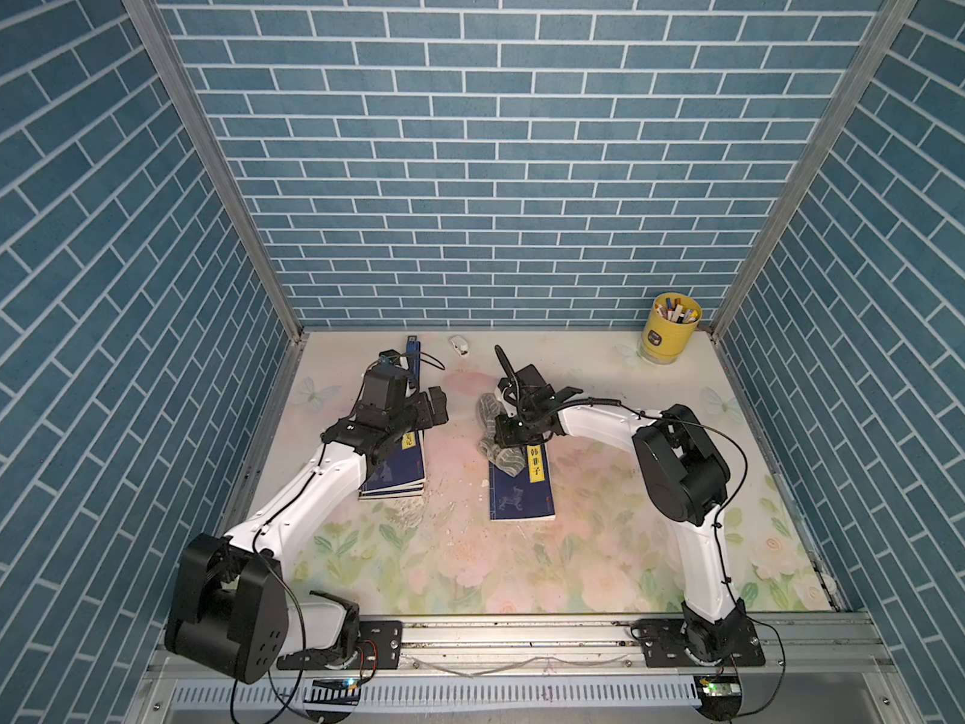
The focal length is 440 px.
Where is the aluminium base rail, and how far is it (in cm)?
(500, 671), 73.0 cm
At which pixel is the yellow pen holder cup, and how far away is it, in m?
(669, 333), 1.087 m
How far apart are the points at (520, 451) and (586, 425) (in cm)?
31.1
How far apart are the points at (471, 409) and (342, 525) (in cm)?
36.8
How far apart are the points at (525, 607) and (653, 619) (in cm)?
23.5
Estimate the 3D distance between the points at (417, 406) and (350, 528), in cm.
31.5
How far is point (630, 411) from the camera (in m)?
0.634
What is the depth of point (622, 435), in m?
0.608
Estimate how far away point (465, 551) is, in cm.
85.7
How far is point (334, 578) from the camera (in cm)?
82.6
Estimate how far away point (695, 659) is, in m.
0.732
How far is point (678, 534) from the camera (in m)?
0.597
